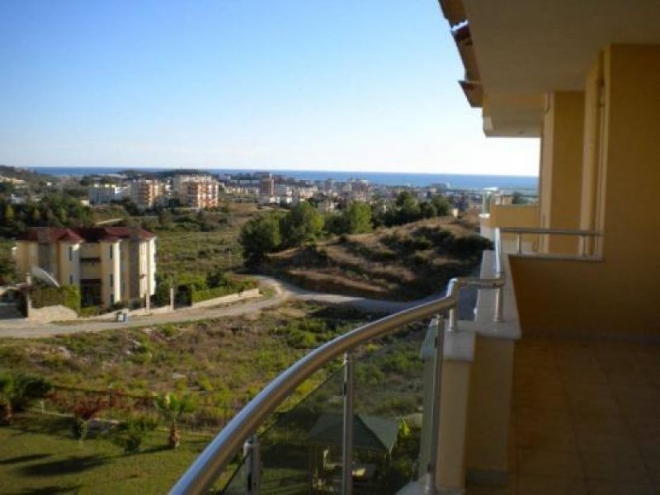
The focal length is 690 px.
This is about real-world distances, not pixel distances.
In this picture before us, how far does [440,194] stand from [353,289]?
2064cm

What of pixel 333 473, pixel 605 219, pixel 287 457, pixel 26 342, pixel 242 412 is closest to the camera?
pixel 242 412

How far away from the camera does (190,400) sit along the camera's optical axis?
2303 cm

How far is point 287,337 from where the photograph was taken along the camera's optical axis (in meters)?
31.7

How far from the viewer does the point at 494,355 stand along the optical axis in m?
2.97

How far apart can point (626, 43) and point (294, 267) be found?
133ft

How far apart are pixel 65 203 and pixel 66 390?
3557cm

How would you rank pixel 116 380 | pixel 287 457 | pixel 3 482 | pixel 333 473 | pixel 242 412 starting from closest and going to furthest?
pixel 242 412 → pixel 287 457 → pixel 333 473 → pixel 3 482 → pixel 116 380

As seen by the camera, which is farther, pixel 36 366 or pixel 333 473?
pixel 36 366

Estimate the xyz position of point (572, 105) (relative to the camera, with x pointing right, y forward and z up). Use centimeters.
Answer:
(321, 919, 189)

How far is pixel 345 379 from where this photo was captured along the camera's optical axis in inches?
71.6

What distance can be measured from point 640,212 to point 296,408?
17.9ft

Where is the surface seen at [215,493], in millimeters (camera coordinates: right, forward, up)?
(-173, 1052, -374)

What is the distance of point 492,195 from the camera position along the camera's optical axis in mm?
14703

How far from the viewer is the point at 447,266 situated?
3844cm

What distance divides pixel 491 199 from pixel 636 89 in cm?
877

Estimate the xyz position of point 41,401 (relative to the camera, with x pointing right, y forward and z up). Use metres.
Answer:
(-10.31, 24.77, -5.50)

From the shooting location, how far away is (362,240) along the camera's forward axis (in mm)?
46438

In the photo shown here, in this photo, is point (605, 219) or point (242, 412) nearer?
point (242, 412)

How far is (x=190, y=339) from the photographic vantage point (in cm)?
3297

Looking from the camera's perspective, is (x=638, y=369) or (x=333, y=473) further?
(x=638, y=369)

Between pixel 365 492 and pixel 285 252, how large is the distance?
157 ft

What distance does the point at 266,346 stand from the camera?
30.6m
